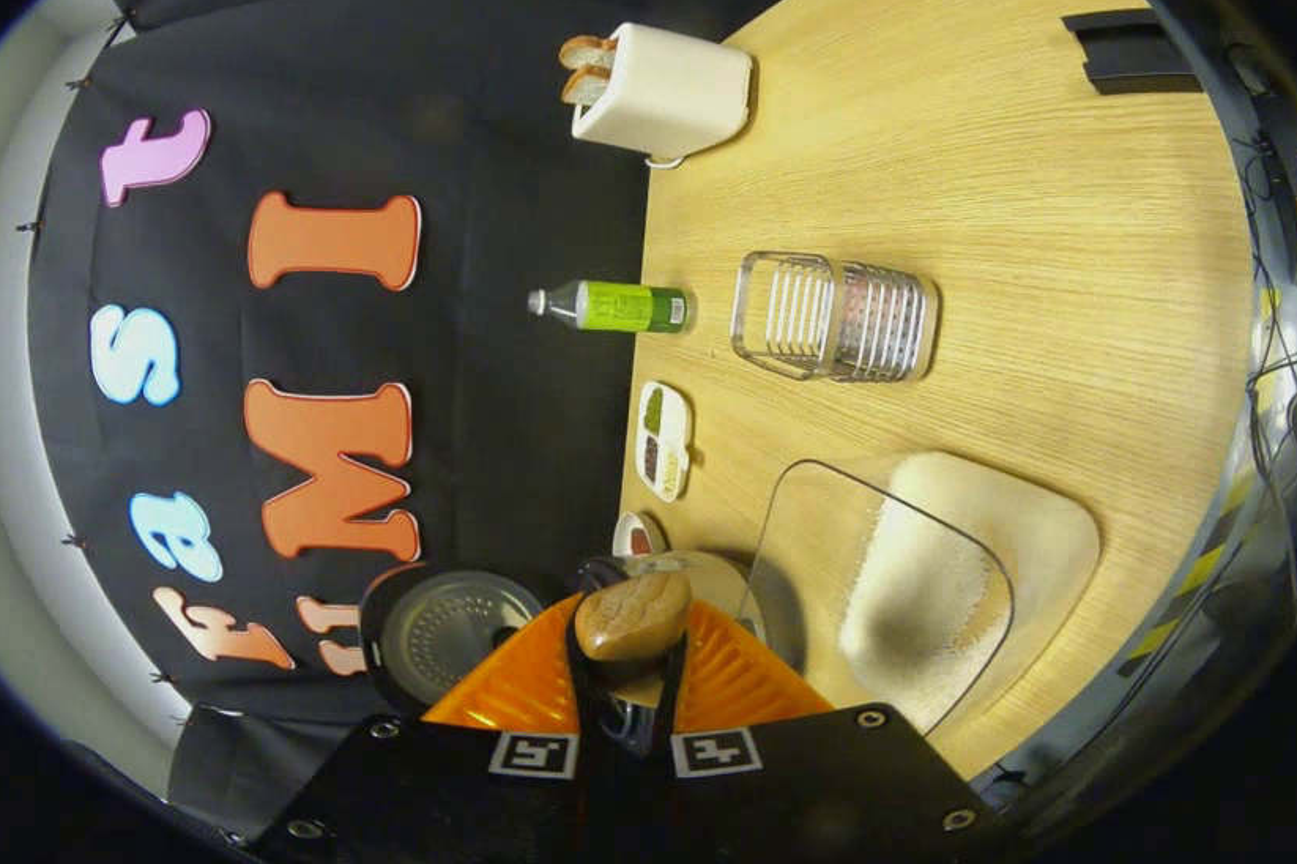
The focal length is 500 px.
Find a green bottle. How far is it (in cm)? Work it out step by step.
Pixel: (616, 308)
Endpoints: (528, 300), (688, 314)
Size in the image = √((688 - 528)² + (314 - 300)²) = 161 px
Physical size ≈ 19.4 cm
Depth = focal length · physical size / size in the image = 500 · 19.4 / 161 = 60.2 cm
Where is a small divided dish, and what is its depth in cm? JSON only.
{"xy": [664, 440], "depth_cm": 67.5}
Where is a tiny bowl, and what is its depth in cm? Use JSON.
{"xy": [637, 535], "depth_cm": 77.3}
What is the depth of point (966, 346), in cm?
25.4
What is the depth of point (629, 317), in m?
0.592
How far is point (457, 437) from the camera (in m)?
0.829
